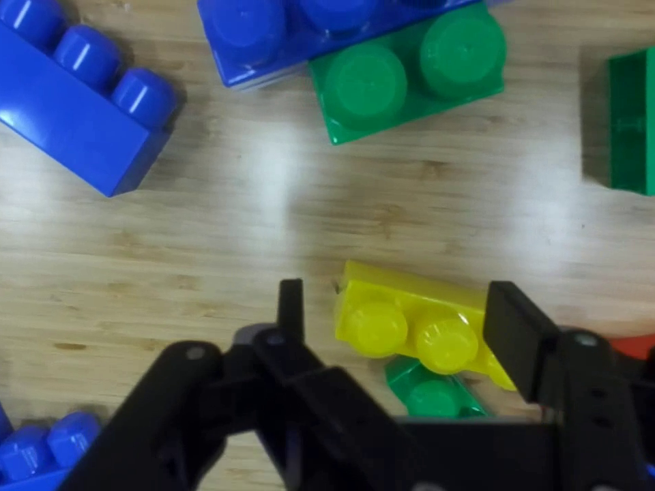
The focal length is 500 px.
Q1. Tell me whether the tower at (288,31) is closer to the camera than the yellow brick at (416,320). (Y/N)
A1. Y

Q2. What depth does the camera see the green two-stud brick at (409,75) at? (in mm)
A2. 166 millimeters

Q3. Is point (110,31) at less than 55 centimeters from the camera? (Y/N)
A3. Y

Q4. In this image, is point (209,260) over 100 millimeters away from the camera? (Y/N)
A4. Y

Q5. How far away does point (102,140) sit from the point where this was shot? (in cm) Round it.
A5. 22 centimeters

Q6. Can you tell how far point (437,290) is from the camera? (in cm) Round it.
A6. 24 centimeters

